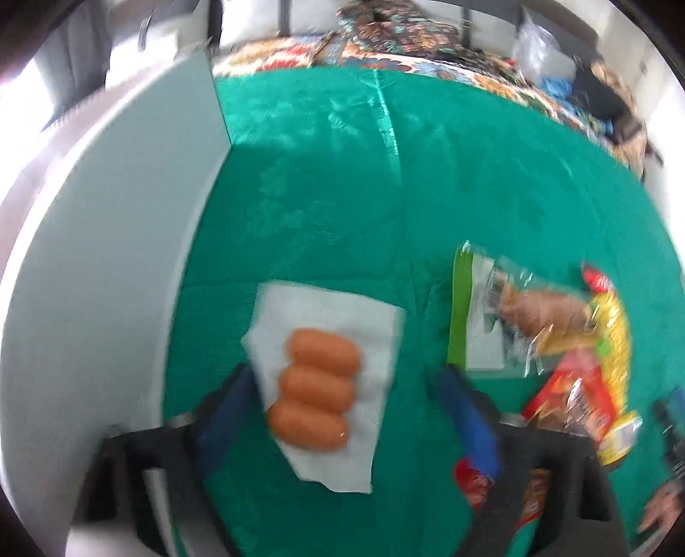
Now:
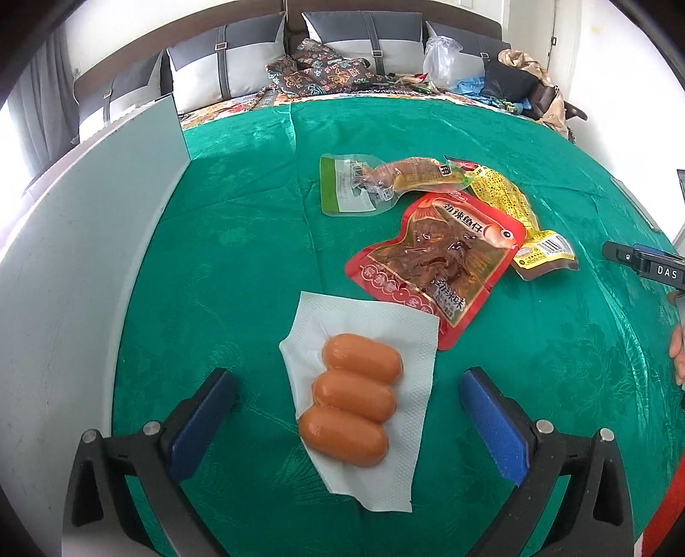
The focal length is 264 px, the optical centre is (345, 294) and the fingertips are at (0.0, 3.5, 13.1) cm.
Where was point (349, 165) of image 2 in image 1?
[489, 271]
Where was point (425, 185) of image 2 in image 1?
[566, 350]
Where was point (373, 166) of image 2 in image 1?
[519, 285]
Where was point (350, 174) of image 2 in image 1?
[486, 286]
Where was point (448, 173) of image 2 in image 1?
[591, 329]
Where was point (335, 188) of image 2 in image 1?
[467, 314]
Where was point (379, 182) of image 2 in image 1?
[523, 326]
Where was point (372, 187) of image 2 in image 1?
[510, 326]
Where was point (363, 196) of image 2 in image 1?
[495, 335]
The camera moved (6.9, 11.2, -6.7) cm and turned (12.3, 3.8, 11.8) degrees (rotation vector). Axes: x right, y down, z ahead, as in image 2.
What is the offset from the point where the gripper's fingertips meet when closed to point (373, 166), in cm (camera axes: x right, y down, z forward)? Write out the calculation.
Same point in image 1: (519, 285)
Lens distortion: noticeable, but triangulation still works here
Corrected for the turn = (519, 285) rotated by (-12.3, -3.8, -11.8) degrees = (496, 308)
Parallax in y = 308 − 166 = 142 px
Pixels from centre = 308 − 294 = 14 px
Depth = (focal length × move down − pixels from centre × move ahead) ÷ parallax = (264 × 11.2 − 14 × (-6.7)) ÷ 142 = (2956.8 − (-93.8)) ÷ 142 = 3050.6 ÷ 142 = 21.5 cm
Right of the camera ≈ 2.4 cm
Down from the camera ≈ -11.4 cm
Offset = (right, down, depth) − fingertips = (2.4, -11.4, 21.5) − (0.0, 3.5, 13.1) = (2.4, -14.9, 8.4) cm
Would closing now pinch that exact spot? no
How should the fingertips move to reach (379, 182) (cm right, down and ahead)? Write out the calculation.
Same point in image 1: (523, 326)
Lens distortion: noticeable, but triangulation still works here
Corrected for the turn = (523, 326) rotated by (-12.3, -3.8, -11.8) degrees = (513, 347)
Parallax in y = 347 − 182 = 165 px
Pixels from centre = 347 − 294 = 53 px
Depth = (focal length × move down − pixels from centre × move ahead) ÷ parallax = (264 × 11.2 − 53 × (-6.7)) ÷ 165 = (2956.8 − (-355.1)) ÷ 165 = 3311.9 ÷ 165 = 20.1 cm
Right of the camera ≈ 2.8 cm
Down from the camera ≈ -9.1 cm
Offset = (right, down, depth) − fingertips = (2.8, -9.1, 20.1) − (0.0, 3.5, 13.1) = (2.8, -12.6, 7.0) cm
Would closing now pinch that exact spot? no
